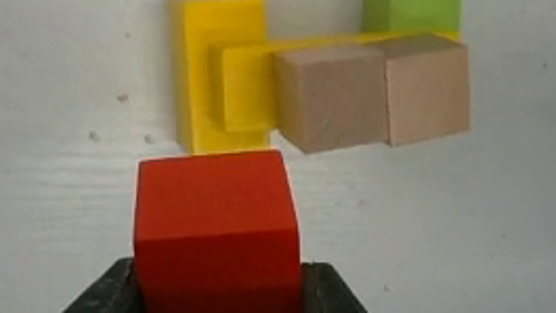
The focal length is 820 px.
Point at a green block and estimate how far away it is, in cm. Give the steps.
Pixel: (412, 1)
Opposite edges: (361, 5), (462, 5)
Size in pixels = 462 - 361 = 101 px
Real size ~ 3.3 cm
Depth = focal length * real size / size in pixels = 820 * 3.3 / 101 = 26.8 cm
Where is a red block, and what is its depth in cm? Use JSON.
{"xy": [217, 248], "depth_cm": 12.5}
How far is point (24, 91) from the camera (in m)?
0.257
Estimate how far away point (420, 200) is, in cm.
31.6
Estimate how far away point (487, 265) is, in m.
0.334
